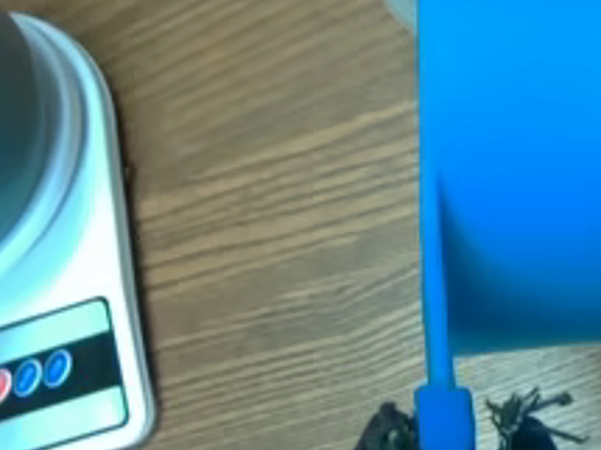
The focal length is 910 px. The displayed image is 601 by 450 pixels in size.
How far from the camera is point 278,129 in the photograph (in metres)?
0.425

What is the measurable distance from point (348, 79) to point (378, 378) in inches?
5.32

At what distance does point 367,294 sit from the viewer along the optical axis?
39.1 centimetres

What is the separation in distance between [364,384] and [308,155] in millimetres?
105

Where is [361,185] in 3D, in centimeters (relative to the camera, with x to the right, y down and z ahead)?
(2.8, -1.7, 40.3)

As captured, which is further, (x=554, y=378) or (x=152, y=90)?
(x=152, y=90)

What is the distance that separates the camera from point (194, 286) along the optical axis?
423mm

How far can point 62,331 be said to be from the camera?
419mm

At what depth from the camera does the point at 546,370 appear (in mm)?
355

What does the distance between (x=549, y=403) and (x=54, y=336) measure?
0.693 feet

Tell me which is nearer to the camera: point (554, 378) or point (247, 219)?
point (554, 378)

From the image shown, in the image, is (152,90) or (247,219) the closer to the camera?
(247,219)

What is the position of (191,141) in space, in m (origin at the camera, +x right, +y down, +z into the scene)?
(-0.049, -0.040, 0.441)

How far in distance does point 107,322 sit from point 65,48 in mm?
133

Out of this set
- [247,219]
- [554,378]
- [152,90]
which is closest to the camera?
[554,378]

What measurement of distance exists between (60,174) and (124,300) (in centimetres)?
6.2

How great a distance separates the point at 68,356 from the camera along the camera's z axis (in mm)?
416

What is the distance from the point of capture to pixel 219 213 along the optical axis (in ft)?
1.401

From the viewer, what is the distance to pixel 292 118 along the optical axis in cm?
42.4

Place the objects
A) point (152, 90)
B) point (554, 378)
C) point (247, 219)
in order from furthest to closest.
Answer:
point (152, 90) > point (247, 219) > point (554, 378)

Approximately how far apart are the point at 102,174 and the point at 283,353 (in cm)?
11.5

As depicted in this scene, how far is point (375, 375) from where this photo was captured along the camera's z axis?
38.2cm

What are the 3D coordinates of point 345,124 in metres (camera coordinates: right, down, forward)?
(0.021, -0.046, 0.413)
